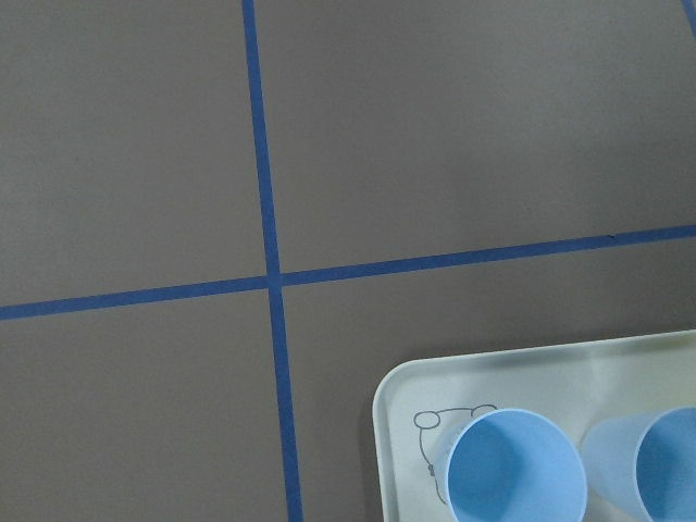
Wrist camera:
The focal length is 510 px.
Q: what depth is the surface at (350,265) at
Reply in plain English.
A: Seen from the camera, the surface at (350,265) lies at a depth of 38.2 cm.
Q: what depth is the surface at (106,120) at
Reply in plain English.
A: Seen from the camera, the surface at (106,120) lies at a depth of 40.4 cm.
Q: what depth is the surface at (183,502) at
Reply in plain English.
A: Seen from the camera, the surface at (183,502) lies at a depth of 33.6 cm.
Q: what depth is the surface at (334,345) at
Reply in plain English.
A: Seen from the camera, the surface at (334,345) lies at a depth of 36.6 cm.
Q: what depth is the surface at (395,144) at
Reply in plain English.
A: Seen from the camera, the surface at (395,144) lies at a depth of 40.9 cm.
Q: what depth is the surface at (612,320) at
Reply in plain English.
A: Seen from the camera, the surface at (612,320) lies at a depth of 37.9 cm.
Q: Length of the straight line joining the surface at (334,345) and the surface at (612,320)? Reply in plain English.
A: A string stretched from the surface at (334,345) to the surface at (612,320) would measure 20.9 cm.
